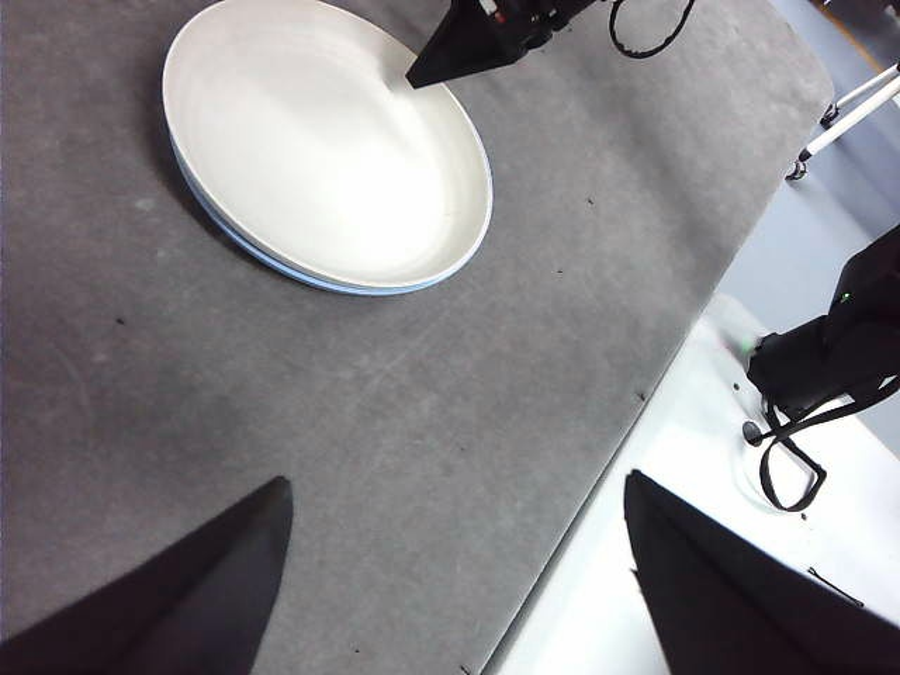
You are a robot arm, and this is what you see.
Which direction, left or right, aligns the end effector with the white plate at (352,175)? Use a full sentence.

To bring the tool in line with the white plate at (352,175), nudge it left.

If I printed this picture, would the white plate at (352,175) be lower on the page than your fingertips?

No.

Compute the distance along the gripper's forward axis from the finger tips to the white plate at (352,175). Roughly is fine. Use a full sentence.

The forward offset of the white plate at (352,175) from the gripper's fingertips along the approach axis is 12 in.

